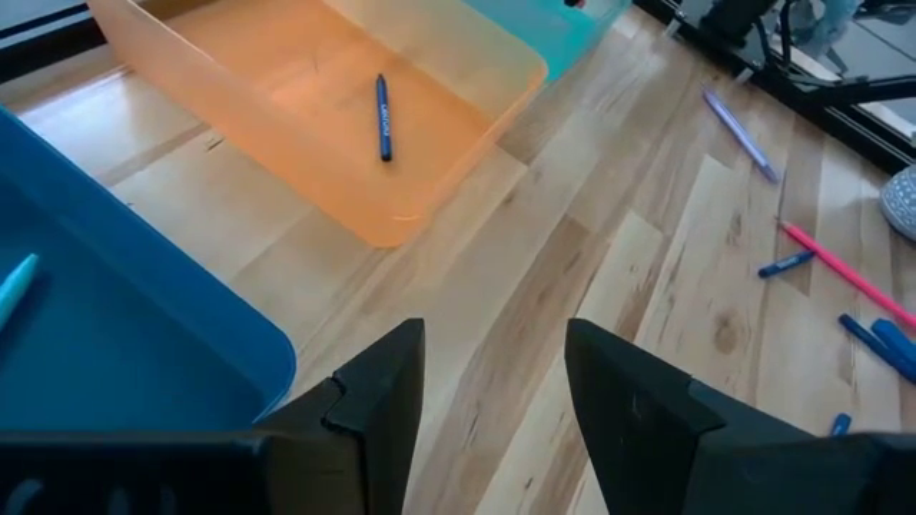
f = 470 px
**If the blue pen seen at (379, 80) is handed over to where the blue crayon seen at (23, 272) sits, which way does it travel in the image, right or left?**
left

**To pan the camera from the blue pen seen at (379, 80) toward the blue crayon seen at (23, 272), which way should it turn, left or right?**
left

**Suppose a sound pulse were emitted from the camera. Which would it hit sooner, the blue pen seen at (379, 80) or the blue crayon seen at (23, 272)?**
the blue crayon

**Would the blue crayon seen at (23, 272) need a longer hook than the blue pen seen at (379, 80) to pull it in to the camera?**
no

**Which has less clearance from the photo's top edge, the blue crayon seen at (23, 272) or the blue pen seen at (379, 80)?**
the blue pen

